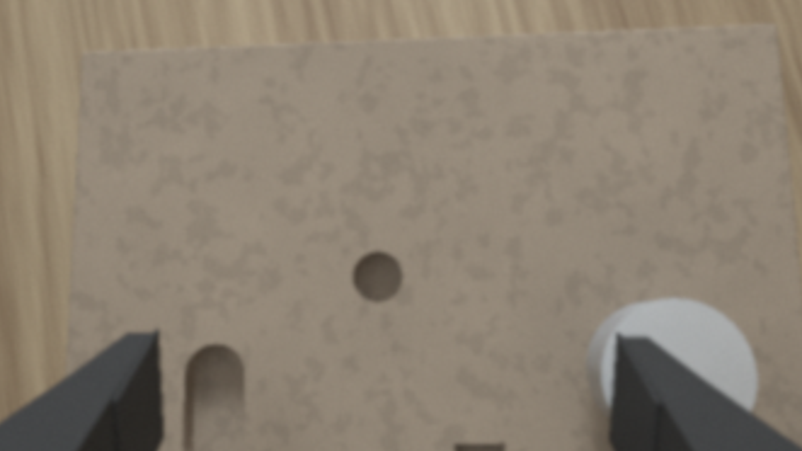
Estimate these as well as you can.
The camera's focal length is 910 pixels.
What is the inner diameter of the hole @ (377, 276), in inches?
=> about 0.4 inches
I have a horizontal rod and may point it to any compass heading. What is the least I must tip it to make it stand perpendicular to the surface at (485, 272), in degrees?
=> about 90 deg
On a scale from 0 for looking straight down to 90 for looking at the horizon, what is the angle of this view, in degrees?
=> about 8 deg
